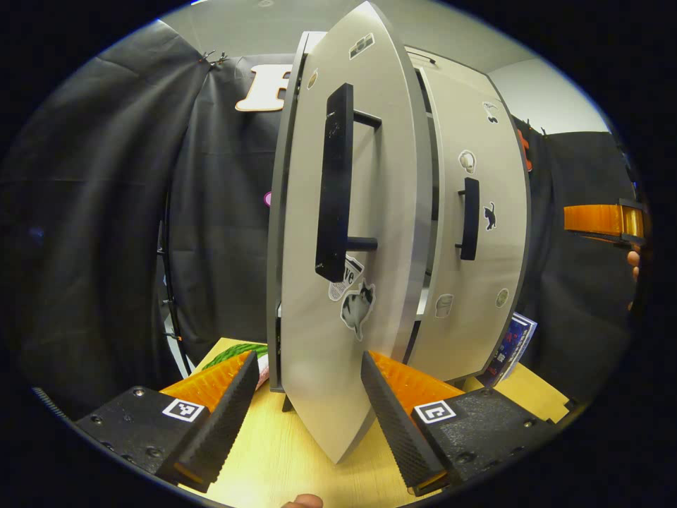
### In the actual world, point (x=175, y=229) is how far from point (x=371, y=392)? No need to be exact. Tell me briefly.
716 millimetres or so.

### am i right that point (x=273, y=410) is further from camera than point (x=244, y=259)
no

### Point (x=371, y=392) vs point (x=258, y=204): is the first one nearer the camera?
yes

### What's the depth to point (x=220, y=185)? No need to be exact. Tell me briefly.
Depth: 620 millimetres.

